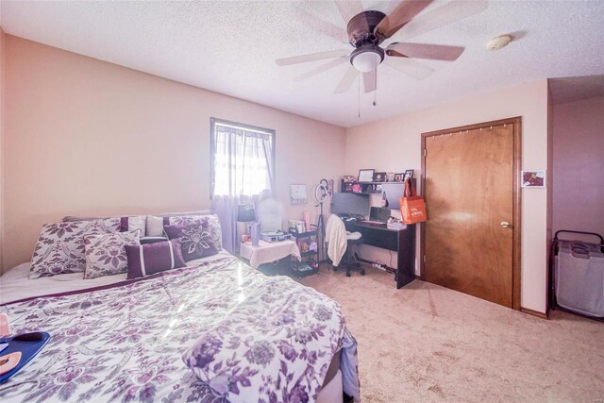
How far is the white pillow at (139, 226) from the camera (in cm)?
211.1
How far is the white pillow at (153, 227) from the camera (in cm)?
218.2
